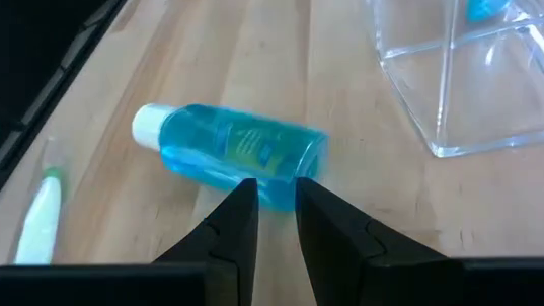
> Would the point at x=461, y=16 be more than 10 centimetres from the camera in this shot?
Yes
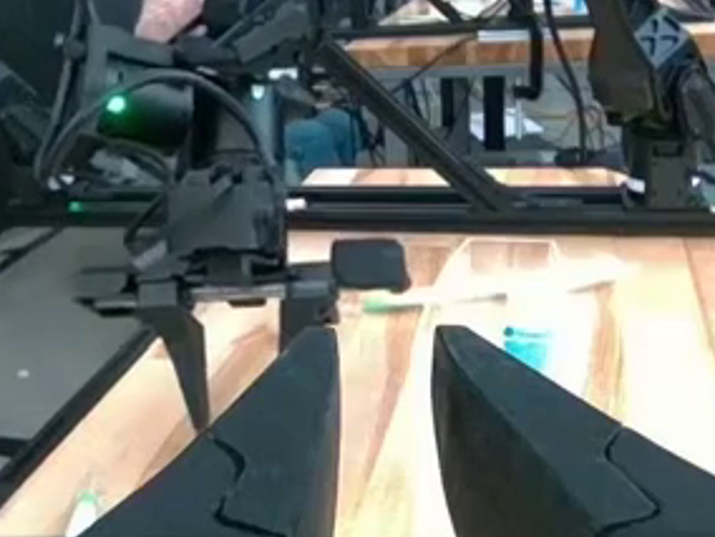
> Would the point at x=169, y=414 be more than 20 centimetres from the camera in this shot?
Yes
